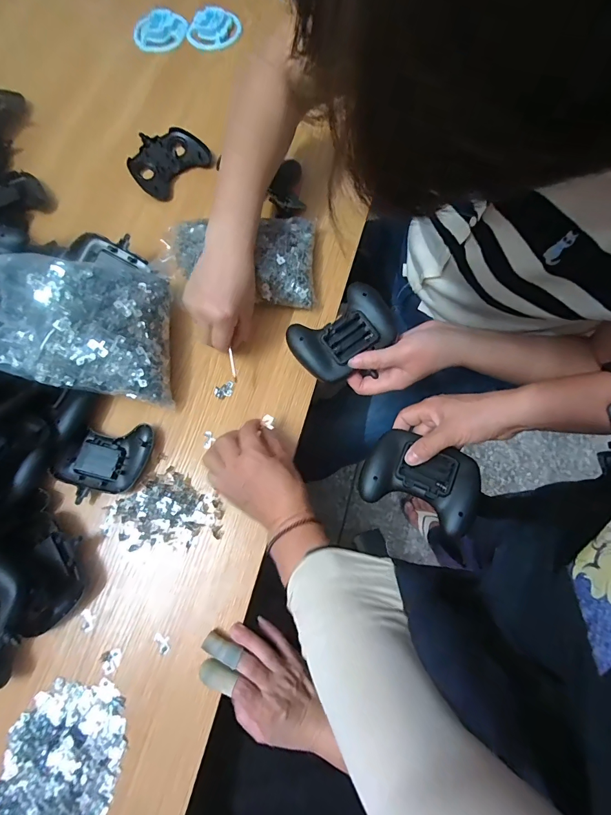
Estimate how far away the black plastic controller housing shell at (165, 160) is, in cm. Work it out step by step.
Opposite edges: (138, 186), (199, 139)
Physical size ~ 11.8 cm
Size in pixels = sqrt((199 - 138)**2 + (186 - 139)**2) = 77 px
Focal length ~ 370 px
Distance from the camera = focal length * physical size / size in pixels = 370 * 11.8 / 77 = 56.7 cm
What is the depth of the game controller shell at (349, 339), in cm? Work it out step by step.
Opposite edges: (301, 365), (389, 306)
Physical size ~ 12.5 cm
Size in pixels = sqrt((389 - 301)**2 + (365 - 306)**2) = 106 px
Distance from the camera = focal length * physical size / size in pixels = 370 * 12.5 / 106 = 43.6 cm
